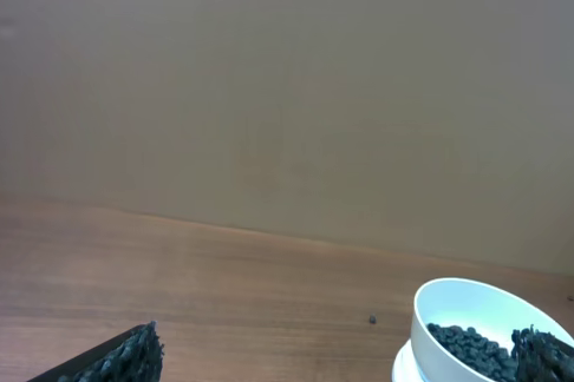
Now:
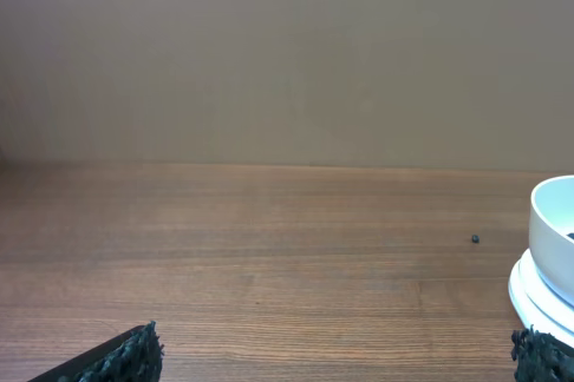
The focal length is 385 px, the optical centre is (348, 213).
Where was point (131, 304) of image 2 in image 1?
[19, 369]
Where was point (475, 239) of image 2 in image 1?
[372, 320]
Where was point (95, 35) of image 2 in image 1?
[27, 74]
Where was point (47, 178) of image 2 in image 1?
out of view
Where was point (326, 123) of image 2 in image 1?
[253, 191]
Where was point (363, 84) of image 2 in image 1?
[291, 162]
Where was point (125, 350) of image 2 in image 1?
on the gripper
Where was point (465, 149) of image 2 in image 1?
[376, 230]
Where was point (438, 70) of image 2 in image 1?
[359, 161]
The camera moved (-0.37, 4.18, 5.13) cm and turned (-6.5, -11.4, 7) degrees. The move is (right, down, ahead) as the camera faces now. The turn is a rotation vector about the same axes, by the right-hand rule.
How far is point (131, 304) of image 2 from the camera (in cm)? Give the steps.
Same point in image 1: (19, 369)
Lens distortion: small
Corrected for the turn = (19, 369) rotated by (6.5, 11.4, -7) degrees = (158, 333)
Disparity in y = 333 - 304 = 29 px
Pixels from centre = 333 - 213 = 120 px
Depth = (focal length · move down - pixels from centre · move ahead) / disparity = (385 · 4.18 - 120 · 5.13) / 29 = (1609.3 - 615.6) / 29 = 993.7 / 29 = 34.3 cm
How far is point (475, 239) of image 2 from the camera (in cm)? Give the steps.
Same point in image 1: (372, 320)
Lens distortion: small
Corrected for the turn = (372, 320) rotated by (6.5, 11.4, -7) degrees = (460, 269)
Disparity in y = 269 - 239 = 30 px
Pixels from centre = 269 - 213 = 56 px
Depth = (focal length · move down - pixels from centre · move ahead) / disparity = (385 · 4.18 - 56 · 5.13) / 30 = (1609.3 - 287.28) / 30 = 1322.02 / 30 = 44.1 cm
